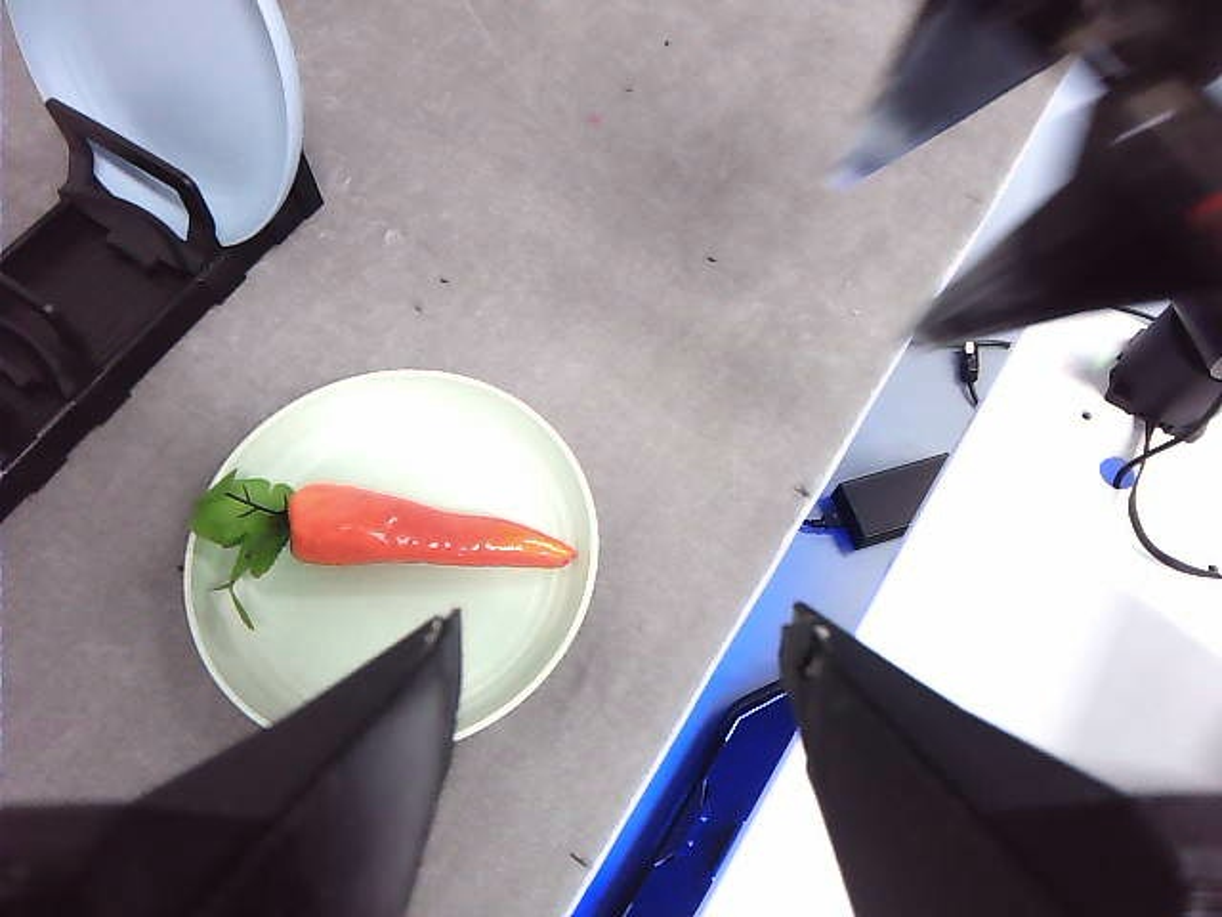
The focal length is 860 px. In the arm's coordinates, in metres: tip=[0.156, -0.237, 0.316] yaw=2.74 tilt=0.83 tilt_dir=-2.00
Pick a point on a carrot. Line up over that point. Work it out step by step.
Carrot: pixel (421, 532)
Where the gripper would land: (610, 818)
Gap right in the image ≈ -0.093 m
Gap up in the image ≈ 0.127 m
Image right, in the arm's axes = (cos(yaw), sin(yaw)) = (cos(2.74), sin(2.74)) = (-0.920, 0.391)
Image up, in the arm's axes = (-sin(yaw), cos(yaw)) = (-0.391, -0.920)
Move = gap right · image right + gap up · image up = -0.093 · (-0.920, 0.391) + 0.127 · (-0.391, -0.920) = (0.036, -0.153) m
Target = tip + move = (0.156, -0.237) + (0.036, -0.153) = (0.192, -0.390) m
Length of the move = √(0.036² + (-0.153)²) = 0.157 m
Already lined up (within 0.02 m)? 0.157 ≥ 0.02, so no
